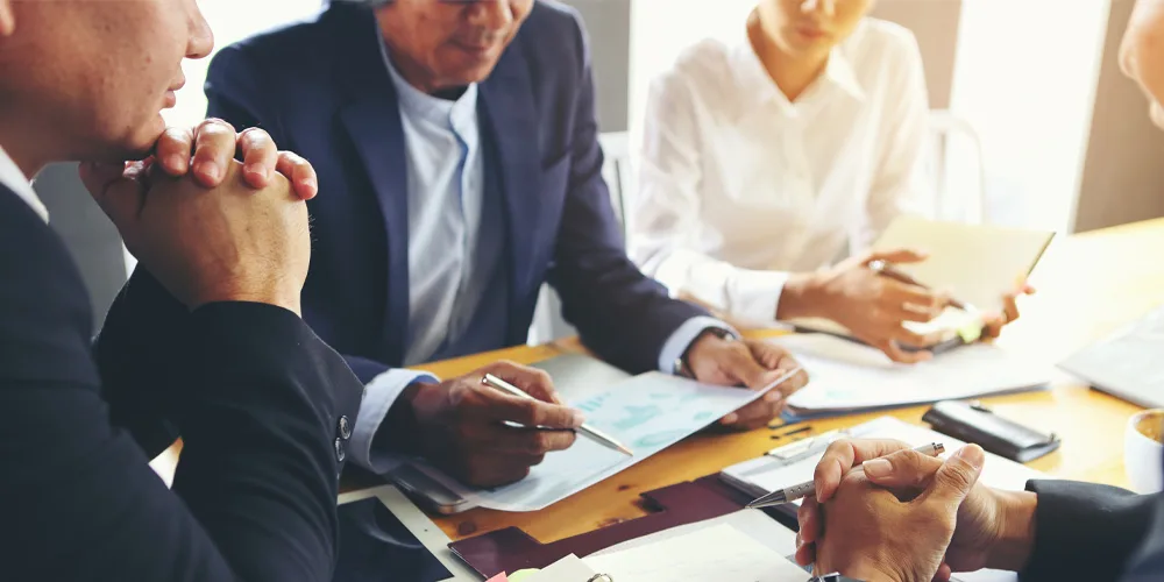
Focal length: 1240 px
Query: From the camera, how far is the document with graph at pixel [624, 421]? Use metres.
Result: approx. 0.957 m
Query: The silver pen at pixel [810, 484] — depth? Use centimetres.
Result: approx. 79.2 cm
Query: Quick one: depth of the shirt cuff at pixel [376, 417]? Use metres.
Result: approx. 0.914 m
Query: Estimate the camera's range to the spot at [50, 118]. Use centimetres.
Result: approx. 62.9 cm
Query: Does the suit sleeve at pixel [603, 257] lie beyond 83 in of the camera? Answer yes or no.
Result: no
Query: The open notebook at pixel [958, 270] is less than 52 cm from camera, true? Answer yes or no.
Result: no
